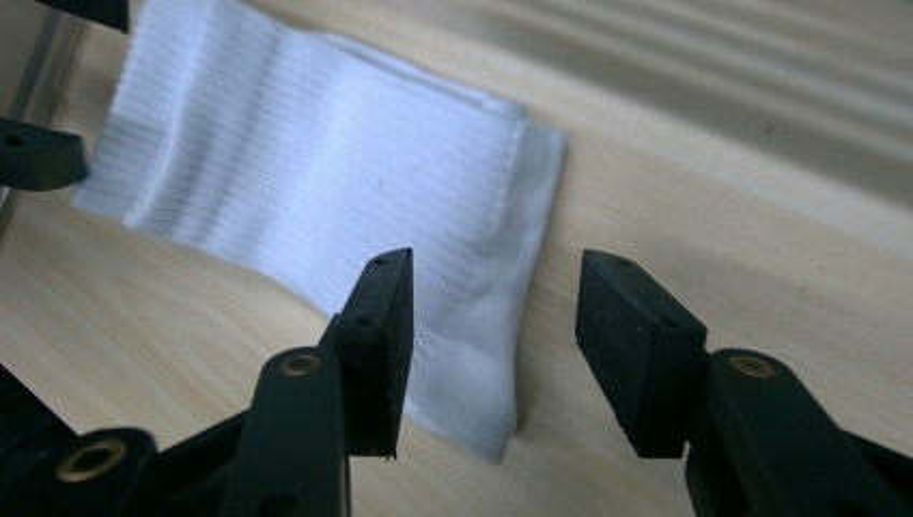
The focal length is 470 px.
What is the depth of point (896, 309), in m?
0.11
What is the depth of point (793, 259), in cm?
11.8
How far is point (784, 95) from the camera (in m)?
0.12
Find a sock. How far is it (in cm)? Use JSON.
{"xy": [313, 162], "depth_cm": 15.4}
